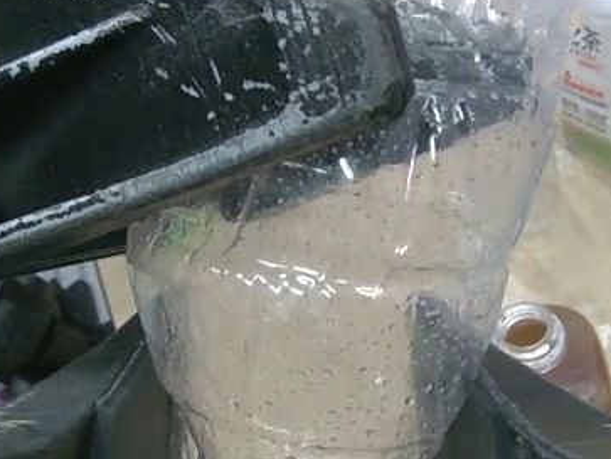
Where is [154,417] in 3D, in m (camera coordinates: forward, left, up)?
(0.080, 0.018, -0.023)

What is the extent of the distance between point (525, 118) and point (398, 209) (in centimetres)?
2.0

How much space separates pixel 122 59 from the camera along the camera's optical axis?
87 millimetres

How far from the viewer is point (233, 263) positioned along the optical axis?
8.8 cm

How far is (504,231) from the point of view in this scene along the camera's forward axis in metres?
0.091

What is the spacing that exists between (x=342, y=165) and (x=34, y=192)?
0.049 meters

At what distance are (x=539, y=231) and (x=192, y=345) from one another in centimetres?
46.2

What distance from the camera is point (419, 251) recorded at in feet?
0.280

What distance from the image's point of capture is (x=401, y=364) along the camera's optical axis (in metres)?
0.090

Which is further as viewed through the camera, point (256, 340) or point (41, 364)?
point (41, 364)

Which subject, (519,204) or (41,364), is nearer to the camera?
(519,204)

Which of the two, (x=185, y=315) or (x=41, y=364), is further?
(x=41, y=364)

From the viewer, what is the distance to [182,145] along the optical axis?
84 mm

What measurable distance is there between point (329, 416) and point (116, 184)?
4.3 cm

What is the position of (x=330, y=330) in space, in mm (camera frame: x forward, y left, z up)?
(88, -3, -13)

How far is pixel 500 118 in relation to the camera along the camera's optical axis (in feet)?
0.269

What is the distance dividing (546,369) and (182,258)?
9.24 inches

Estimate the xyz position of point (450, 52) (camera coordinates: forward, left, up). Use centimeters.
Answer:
(7.9, -1.7, 2.1)

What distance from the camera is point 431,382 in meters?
0.093

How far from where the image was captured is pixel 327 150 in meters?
0.082

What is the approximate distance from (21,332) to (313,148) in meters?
0.518
